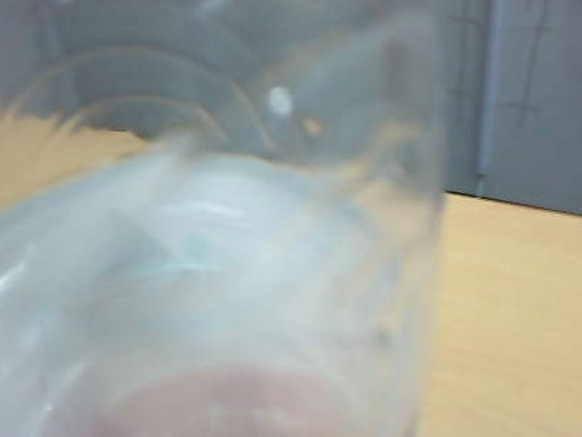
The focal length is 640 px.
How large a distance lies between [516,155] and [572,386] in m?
1.482

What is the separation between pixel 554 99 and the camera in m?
1.620

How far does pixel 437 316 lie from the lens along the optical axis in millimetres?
410

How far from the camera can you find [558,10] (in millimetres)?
1524

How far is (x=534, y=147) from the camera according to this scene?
1.702 metres

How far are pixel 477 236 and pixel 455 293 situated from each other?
0.073 m

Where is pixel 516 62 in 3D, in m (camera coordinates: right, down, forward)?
(0.561, -0.387, 1.625)

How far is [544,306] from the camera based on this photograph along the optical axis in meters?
0.410

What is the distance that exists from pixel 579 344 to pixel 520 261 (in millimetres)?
87

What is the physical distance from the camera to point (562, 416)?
334mm

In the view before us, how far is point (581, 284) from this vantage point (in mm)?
427

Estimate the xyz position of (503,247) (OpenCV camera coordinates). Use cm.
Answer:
(15.5, 2.1, 46.9)

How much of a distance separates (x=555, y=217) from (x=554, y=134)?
127.4cm

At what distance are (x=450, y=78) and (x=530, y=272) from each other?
54.01 inches

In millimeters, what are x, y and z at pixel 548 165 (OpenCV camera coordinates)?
(677, -138, 1706)

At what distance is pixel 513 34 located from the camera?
1598mm

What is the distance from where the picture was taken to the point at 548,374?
1.183 ft
